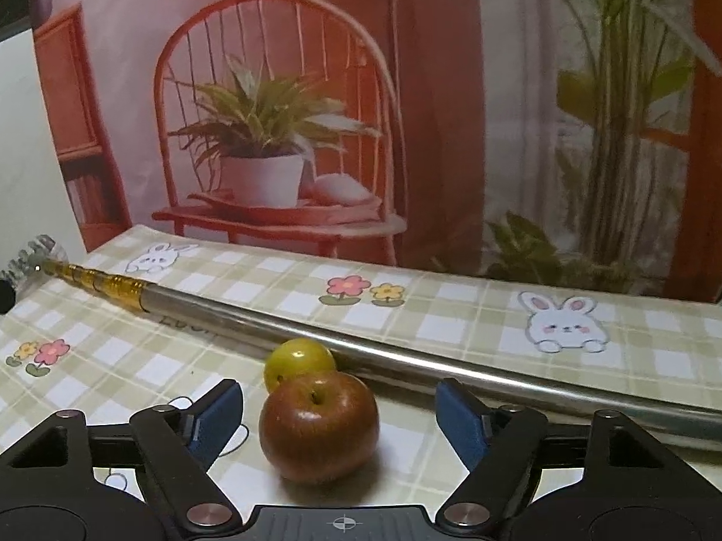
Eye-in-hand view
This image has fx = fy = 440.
the red apple seen at (318, 425) width ... 6.3 cm
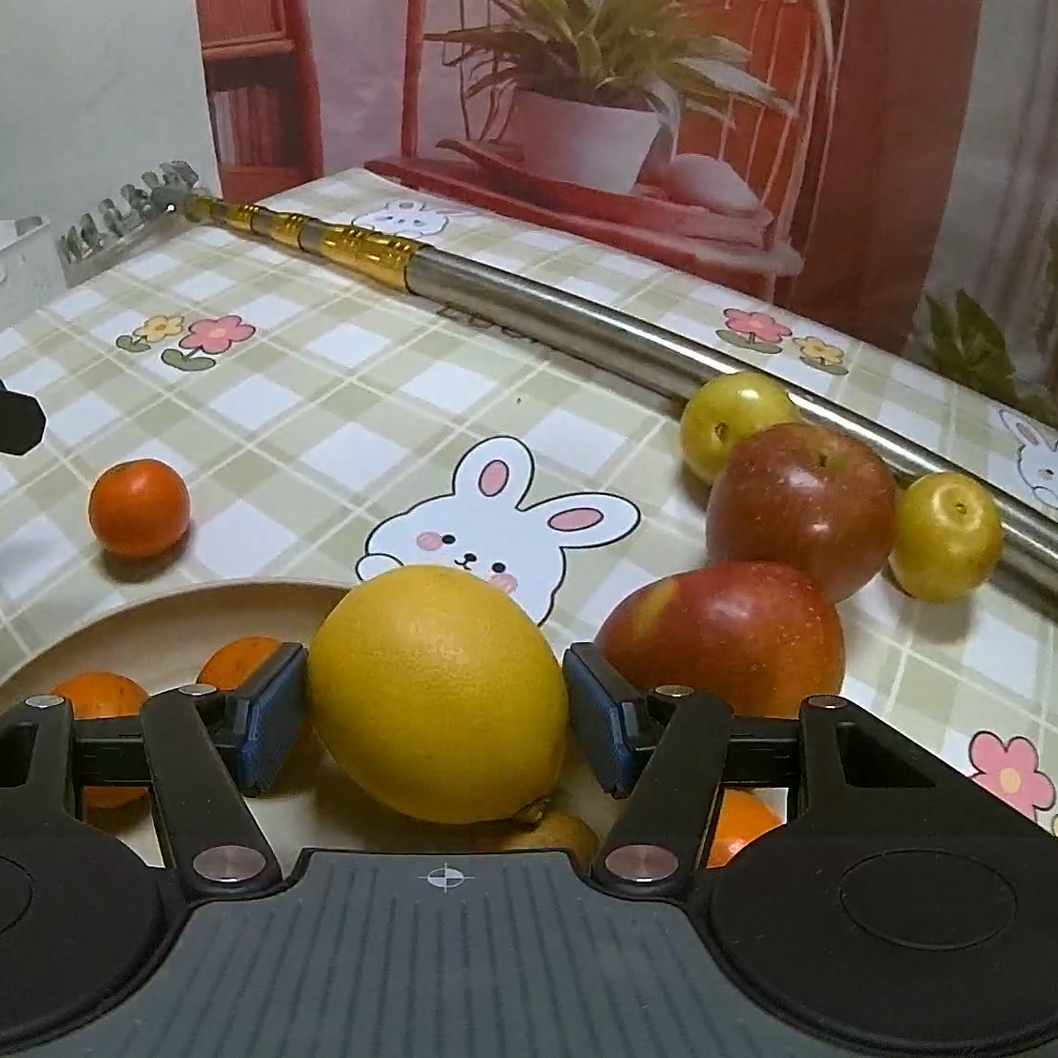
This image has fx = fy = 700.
the round yellow lemon-like fruit seen at (435, 687) width ... 4.8 cm
